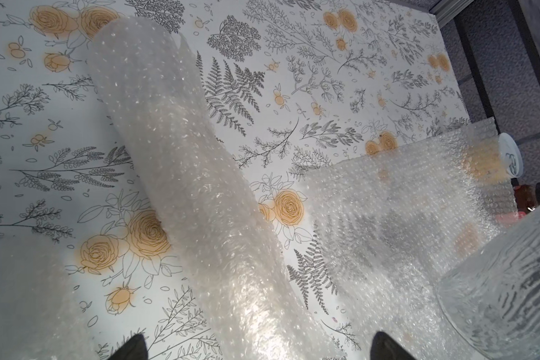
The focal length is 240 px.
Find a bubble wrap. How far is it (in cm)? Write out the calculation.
Pixel: (275, 344)
Opposite edges: (171, 243), (256, 201)
Apparent size = sqrt((256 - 171)^2 + (243 - 201)^2) = 95 px
True size ≈ 7.2 cm
Depth = focal length * true size / apparent size = 240 * 7.2 / 95 = 18.2 cm
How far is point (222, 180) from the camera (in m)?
0.180
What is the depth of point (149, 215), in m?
0.216
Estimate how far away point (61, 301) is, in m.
0.147
